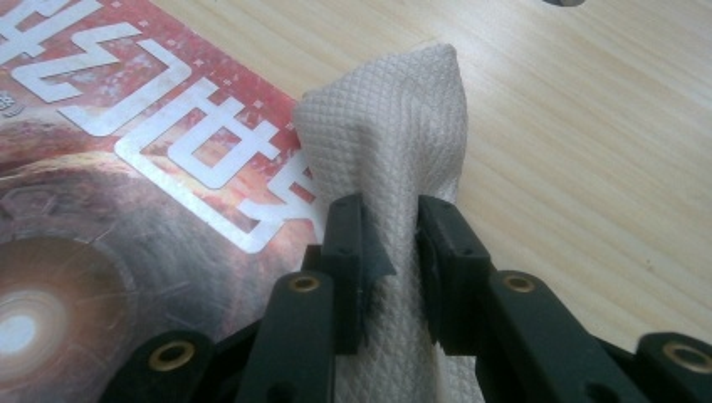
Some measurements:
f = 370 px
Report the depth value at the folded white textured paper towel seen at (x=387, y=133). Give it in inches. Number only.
3.6
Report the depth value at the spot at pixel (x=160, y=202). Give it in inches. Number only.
4.4
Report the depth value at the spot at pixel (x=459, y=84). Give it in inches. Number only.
4.5
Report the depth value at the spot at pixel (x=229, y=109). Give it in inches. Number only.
5.0
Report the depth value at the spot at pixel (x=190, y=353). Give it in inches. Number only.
2.2
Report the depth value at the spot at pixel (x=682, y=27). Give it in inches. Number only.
8.6
